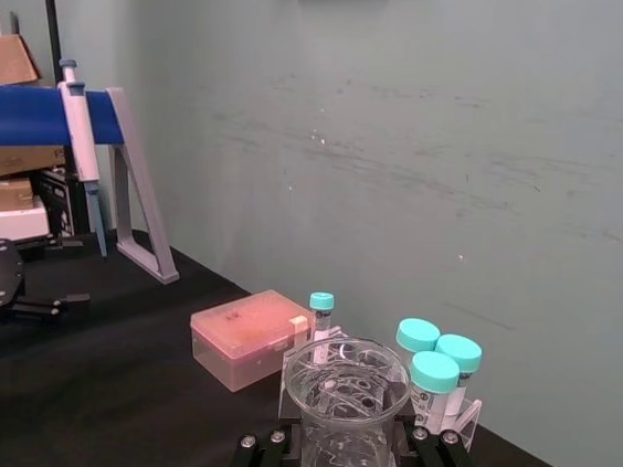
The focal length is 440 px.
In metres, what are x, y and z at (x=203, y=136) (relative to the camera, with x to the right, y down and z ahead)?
(-0.279, -0.252, 1.135)

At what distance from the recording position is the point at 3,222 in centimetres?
159.1

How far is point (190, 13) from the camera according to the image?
1.072 meters

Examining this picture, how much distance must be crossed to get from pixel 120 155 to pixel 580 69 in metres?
0.635

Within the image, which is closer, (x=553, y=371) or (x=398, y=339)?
(x=398, y=339)

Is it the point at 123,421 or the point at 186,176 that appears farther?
the point at 186,176

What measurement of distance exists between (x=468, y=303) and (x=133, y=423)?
53.1 centimetres

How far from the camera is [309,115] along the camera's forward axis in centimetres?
86.8

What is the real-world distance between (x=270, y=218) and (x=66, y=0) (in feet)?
4.055

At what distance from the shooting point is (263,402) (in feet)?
1.406

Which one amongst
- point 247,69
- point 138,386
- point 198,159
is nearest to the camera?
point 138,386

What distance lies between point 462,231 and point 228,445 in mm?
485

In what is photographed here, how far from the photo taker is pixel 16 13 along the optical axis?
84.54 inches

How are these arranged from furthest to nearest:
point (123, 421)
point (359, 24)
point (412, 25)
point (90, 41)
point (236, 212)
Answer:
point (90, 41), point (236, 212), point (359, 24), point (412, 25), point (123, 421)

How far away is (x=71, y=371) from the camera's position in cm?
44.9

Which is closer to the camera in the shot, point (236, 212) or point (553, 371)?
point (553, 371)

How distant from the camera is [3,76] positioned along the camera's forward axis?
1593mm

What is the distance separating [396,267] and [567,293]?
28.1 cm

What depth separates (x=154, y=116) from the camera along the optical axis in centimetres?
129.3

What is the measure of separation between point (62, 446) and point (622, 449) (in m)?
0.692

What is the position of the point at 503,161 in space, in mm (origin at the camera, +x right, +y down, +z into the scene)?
(277, -104, 630)

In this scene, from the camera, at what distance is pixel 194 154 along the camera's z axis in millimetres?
1180

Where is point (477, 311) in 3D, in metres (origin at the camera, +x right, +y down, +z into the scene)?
(0.270, 0.128, 0.700)
